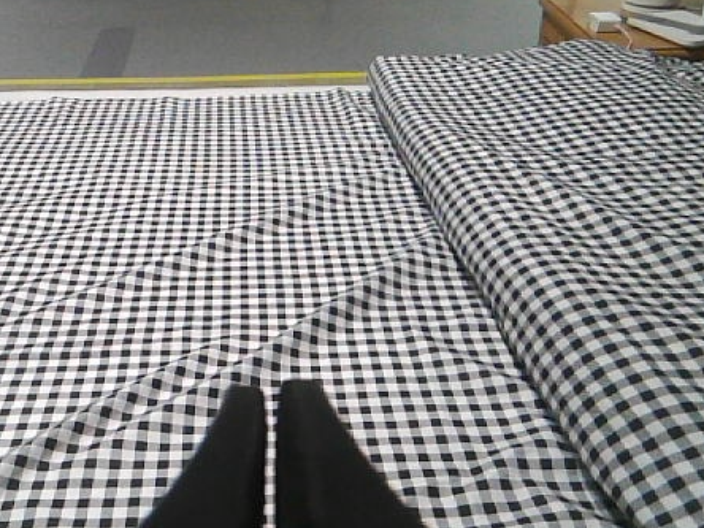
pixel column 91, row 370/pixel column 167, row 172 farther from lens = pixel column 167, row 172
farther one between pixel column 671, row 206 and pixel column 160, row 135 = pixel column 160, row 135
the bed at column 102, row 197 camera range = 107.1cm
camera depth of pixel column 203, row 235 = 98.9cm
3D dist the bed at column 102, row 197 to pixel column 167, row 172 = 11.5cm
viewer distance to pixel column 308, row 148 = 122.7cm
